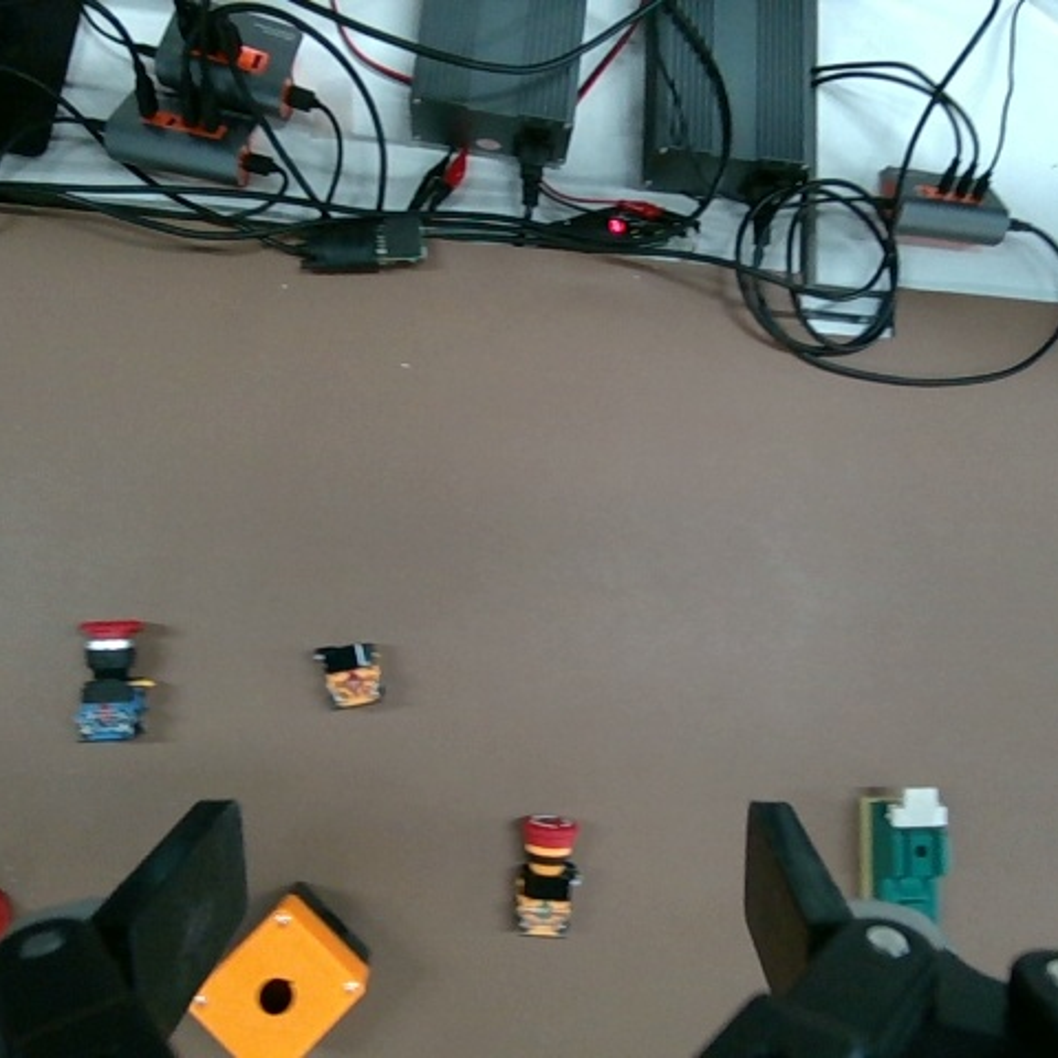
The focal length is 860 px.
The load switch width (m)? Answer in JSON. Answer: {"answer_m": 0.061}
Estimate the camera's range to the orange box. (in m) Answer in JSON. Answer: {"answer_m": 0.514}
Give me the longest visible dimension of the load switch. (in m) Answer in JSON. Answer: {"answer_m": 0.085}
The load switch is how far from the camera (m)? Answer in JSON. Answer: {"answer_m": 0.590}
